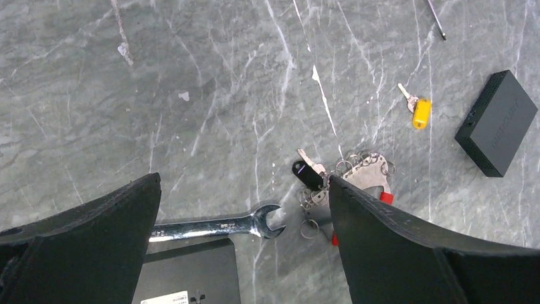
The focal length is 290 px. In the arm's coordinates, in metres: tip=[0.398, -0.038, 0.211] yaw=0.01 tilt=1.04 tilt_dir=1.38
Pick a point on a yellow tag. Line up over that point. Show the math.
Yellow tag: at (422, 111)
Going straight down, the gripper lands at: (196, 180)
Gap right in the picture ~ 0.339 m
Gap up in the picture ~ 0.108 m
Picture right, in the arm's axes = (cos(yaw), sin(yaw)) = (cos(0.01), sin(0.01)) = (1.000, 0.010)
Picture up, in the arm's axes = (-sin(yaw), cos(yaw)) = (-0.010, 1.000)
Move = gap right * picture right + gap up * picture up = 0.339 * (1.000, 0.010) + 0.108 * (-0.010, 1.000) = (0.338, 0.111) m
Goal = tip + move = (0.398, -0.038) + (0.338, 0.111) = (0.736, 0.073) m
Length of the move = sqrt(0.338**2 + 0.111**2) = 0.356 m
Already lined up (within 0.02 m)? 0.356 >= 0.02, so no
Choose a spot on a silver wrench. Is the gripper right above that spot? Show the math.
Silver wrench: at (249, 223)
Going straight down, the gripper lands at: (196, 180)
Gap right in the picture ~ 0.062 m
Gap up in the picture ~ -0.051 m
Picture right, in the arm's axes = (cos(yaw), sin(yaw)) = (cos(0.01), sin(0.01)) = (1.000, 0.010)
Picture up, in the arm's axes = (-sin(yaw), cos(yaw)) = (-0.010, 1.000)
Move = gap right * picture right + gap up * picture up = 0.062 * (1.000, 0.010) + (-0.051) * (-0.010, 1.000) = (0.063, -0.050) m
Goal = tip + move = (0.398, -0.038) + (0.063, -0.050) = (0.461, -0.088) m
Length of the move = sqrt(0.063**2 + (-0.050)**2) = 0.080 m
Lined up (within 0.02 m)? 0.080 >= 0.02, so no
